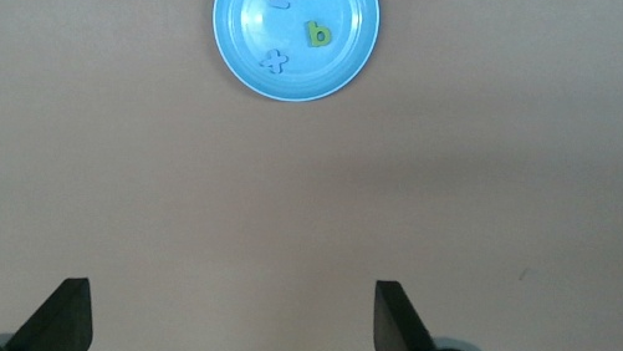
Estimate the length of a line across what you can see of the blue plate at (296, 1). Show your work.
Physical size ≈ 19.8 cm
Edges: (214, 16), (378, 16)
Size in the image = 378 - 214 = 164 px
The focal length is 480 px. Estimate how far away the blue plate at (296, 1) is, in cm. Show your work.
Distance = focal length × physical size / size in the image = 480 × 19.8 / 164 = 58.0 cm
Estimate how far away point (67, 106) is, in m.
0.628
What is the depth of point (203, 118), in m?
0.627
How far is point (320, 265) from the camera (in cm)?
65.4
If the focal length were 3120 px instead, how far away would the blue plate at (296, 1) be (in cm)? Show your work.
Distance = focal length × physical size / size in the image = 3120 × 19.8 / 164 = 376.7 cm
